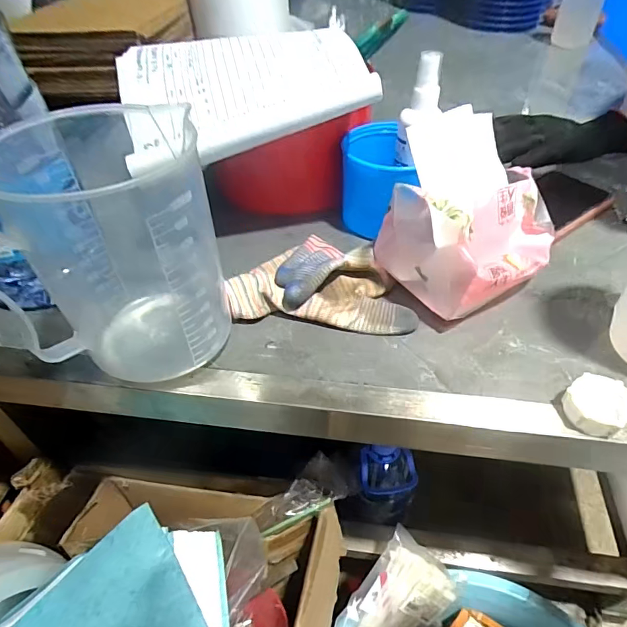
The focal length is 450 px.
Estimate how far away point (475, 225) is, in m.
0.290
